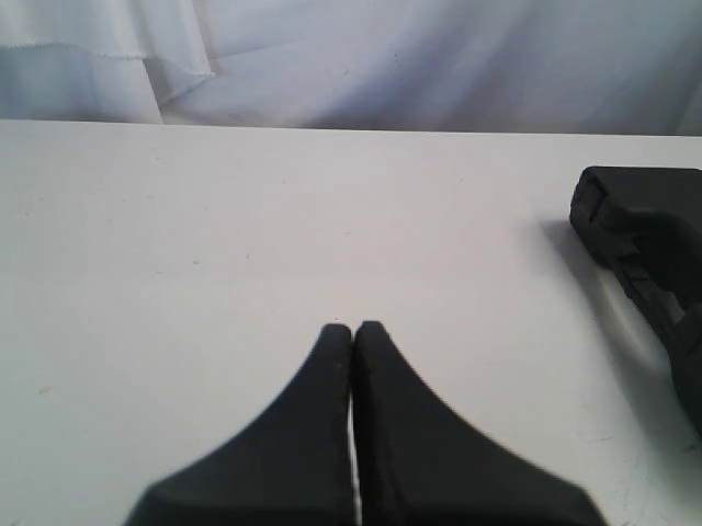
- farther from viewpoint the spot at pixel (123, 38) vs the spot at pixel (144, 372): The spot at pixel (123, 38).
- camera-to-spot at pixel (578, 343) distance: 37.2 centimetres.
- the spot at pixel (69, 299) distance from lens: 41.3 centimetres.
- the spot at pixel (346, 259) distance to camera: 45.5 centimetres.
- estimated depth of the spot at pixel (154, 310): 40.2 centimetres.
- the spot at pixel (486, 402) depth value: 33.0 centimetres.
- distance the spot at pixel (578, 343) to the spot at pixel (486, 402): 8.9 centimetres.
